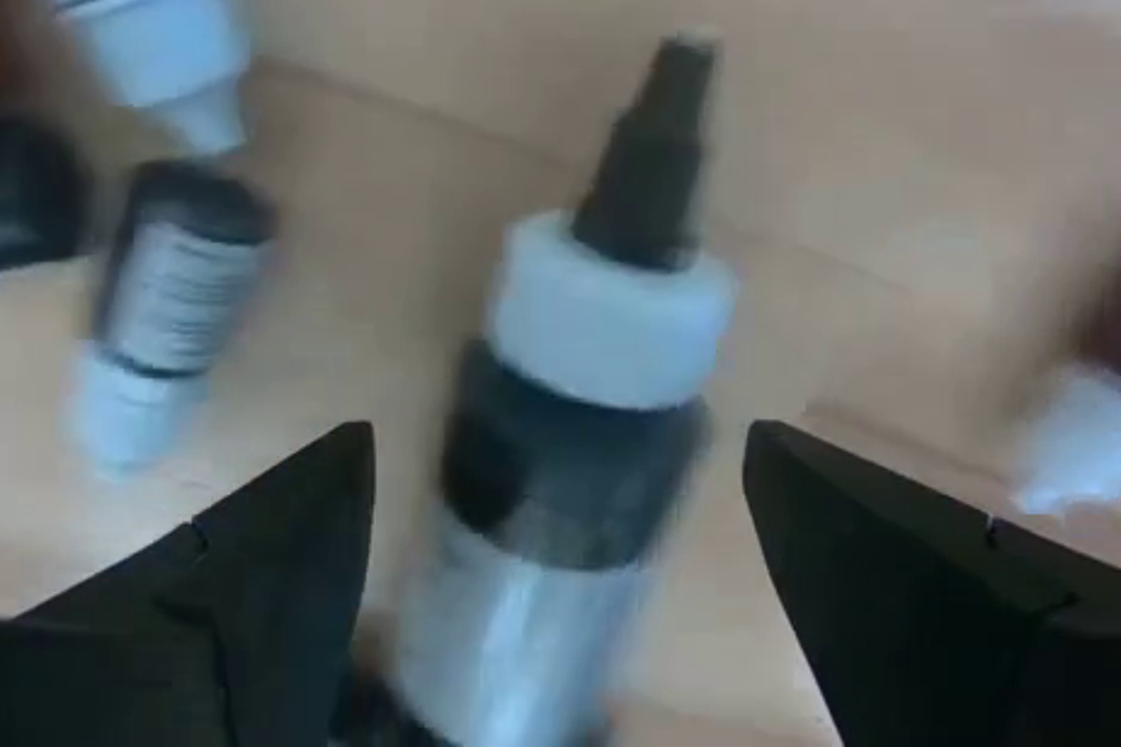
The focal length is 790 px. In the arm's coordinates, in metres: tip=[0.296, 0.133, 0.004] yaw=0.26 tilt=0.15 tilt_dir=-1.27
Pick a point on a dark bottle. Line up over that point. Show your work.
Dark bottle: pixel (561, 445)
Going straight down, the gripper lands at: (561, 450)
Offset right in the picture ~ -0.002 m
Offset up in the picture ~ 0.009 m
Picture right, in the arm's axes = (cos(yaw), sin(yaw)) = (cos(0.26), sin(0.26)) = (0.966, 0.257)
Picture up, in the arm's axes = (-sin(yaw), cos(yaw)) = (-0.257, 0.966)
Move = offset right * picture right + offset up * picture up = -0.002 * (0.966, 0.257) + 0.009 * (-0.257, 0.966) = (-0.004, 0.008) m
Goal = tip + move = (0.296, 0.133) + (-0.004, 0.008) = (0.292, 0.141) m
Length of the move = sqrt((-0.004)**2 + 0.008**2) = 0.009 m
Lined up before the move (within 0.02 m)? 0.009 < 0.02, so yes
